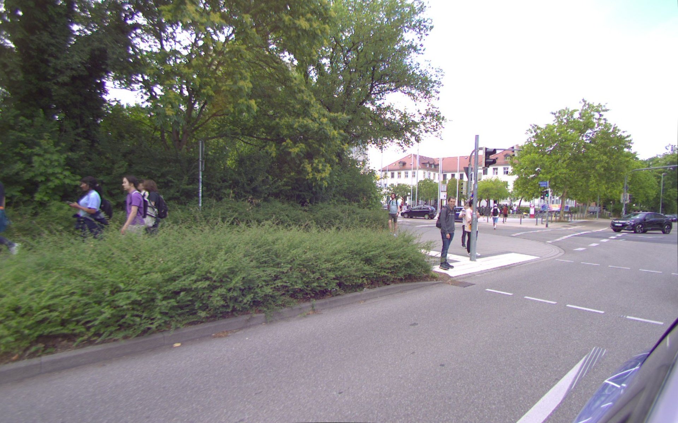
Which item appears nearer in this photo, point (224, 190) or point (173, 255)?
point (173, 255)

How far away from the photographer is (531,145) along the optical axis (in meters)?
38.3

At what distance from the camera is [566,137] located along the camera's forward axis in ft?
115

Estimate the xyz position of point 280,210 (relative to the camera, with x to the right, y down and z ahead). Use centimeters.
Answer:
(-192, 10, 1247)

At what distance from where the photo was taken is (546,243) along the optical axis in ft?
50.7

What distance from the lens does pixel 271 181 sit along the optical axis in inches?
515

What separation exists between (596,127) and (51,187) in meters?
44.0

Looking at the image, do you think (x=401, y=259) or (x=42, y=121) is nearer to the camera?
(x=401, y=259)

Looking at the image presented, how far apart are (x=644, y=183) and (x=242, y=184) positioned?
65308mm

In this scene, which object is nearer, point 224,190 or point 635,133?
point 224,190

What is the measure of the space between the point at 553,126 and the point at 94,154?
129 feet

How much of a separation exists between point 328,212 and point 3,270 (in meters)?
11.0

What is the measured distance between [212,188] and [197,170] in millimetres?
1080

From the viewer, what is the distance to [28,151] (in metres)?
8.77

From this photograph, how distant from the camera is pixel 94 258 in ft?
12.6

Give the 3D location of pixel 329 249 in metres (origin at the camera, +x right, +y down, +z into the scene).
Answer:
(-0.08, 0.66, 5.70)

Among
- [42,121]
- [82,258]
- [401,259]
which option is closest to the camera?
[82,258]

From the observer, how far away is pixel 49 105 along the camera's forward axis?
11.0m

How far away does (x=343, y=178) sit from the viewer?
1600 centimetres

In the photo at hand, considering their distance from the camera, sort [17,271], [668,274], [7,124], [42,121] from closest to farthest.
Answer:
[17,271] → [668,274] → [42,121] → [7,124]

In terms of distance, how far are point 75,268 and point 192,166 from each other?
323 inches

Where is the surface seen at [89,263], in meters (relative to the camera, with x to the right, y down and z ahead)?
(-2.61, 0.58, 3.74)

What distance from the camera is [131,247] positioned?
4.05m
